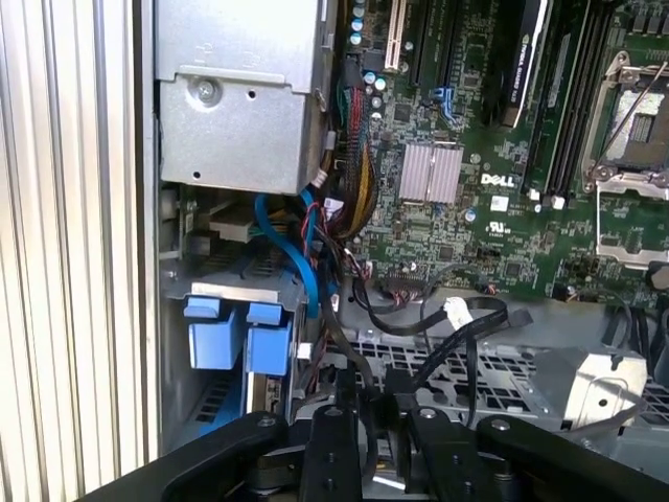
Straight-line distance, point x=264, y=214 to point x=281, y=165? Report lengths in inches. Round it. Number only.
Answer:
3
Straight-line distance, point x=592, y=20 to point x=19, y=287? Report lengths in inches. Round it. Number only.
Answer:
20
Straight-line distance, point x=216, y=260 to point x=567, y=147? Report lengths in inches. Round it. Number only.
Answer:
10
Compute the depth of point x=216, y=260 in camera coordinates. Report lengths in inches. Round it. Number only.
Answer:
10
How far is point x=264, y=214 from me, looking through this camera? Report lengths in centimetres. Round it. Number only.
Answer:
27
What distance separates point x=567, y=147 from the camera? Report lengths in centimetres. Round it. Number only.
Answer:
31
